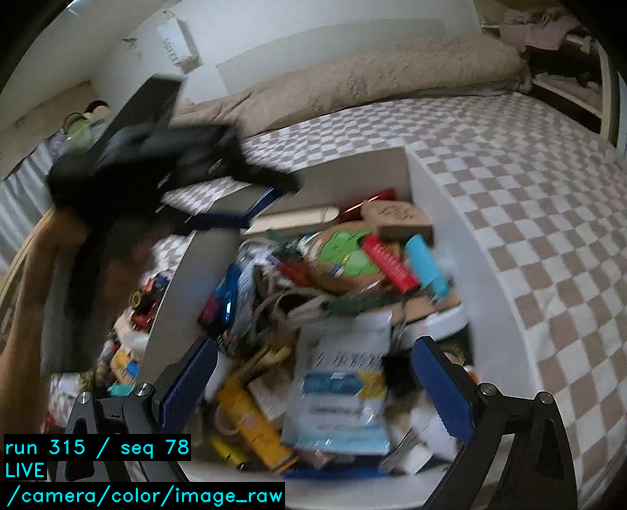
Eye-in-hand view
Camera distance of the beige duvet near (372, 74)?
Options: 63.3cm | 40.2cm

63.3cm

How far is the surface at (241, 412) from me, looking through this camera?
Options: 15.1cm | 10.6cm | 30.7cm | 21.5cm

15.1cm

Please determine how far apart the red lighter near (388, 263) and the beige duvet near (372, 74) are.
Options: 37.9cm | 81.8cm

81.8cm

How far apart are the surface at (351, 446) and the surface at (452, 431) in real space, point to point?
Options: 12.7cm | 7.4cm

7.4cm

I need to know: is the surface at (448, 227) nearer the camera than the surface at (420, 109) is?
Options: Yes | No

Yes

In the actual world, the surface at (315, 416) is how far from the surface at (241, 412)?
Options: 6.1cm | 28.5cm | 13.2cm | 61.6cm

6.1cm

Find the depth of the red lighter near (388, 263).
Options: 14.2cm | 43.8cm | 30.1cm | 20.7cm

20.7cm

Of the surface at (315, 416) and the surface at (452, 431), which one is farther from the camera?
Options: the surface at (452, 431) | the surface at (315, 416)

the surface at (315, 416)

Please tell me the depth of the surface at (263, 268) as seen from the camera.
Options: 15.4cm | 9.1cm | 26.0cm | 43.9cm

26.0cm

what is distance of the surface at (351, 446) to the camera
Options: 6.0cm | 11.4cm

11.4cm

